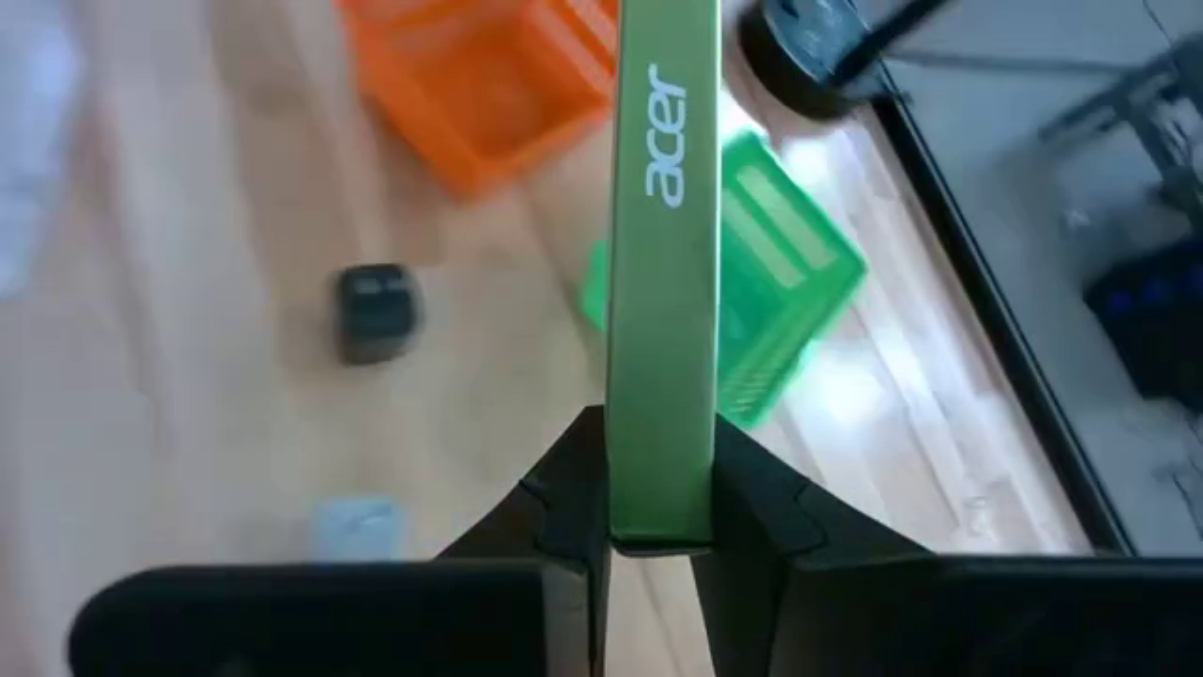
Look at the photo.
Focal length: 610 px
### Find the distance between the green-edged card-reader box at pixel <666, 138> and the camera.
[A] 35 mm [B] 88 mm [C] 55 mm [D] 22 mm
B

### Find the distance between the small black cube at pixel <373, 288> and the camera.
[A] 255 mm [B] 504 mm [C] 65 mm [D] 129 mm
A

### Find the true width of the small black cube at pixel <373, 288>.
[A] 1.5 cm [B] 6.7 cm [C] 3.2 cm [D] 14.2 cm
C

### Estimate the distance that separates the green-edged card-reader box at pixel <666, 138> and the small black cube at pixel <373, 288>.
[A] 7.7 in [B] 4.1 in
A

